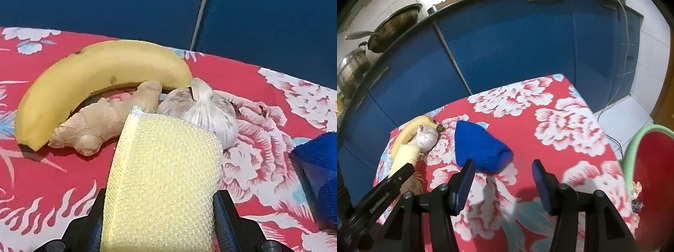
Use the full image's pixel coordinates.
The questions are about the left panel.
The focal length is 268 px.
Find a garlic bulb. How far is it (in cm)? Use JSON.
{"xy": [207, 108], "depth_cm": 16.4}
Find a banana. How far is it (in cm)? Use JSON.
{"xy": [95, 82], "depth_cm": 18.6}
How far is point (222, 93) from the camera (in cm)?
23.4
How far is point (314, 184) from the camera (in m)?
0.17
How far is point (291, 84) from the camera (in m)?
0.27
